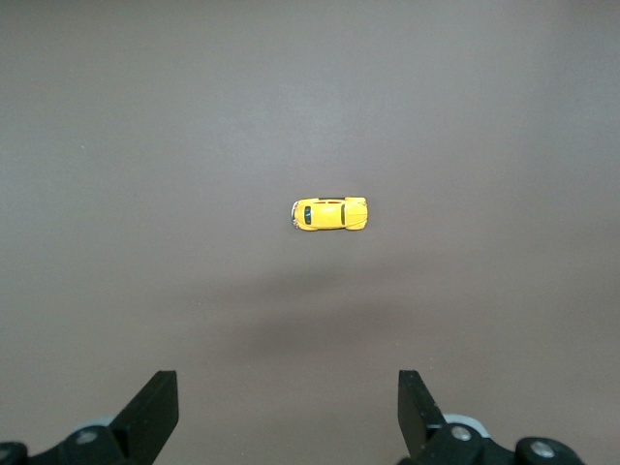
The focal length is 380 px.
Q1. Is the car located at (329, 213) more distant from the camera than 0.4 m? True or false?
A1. true

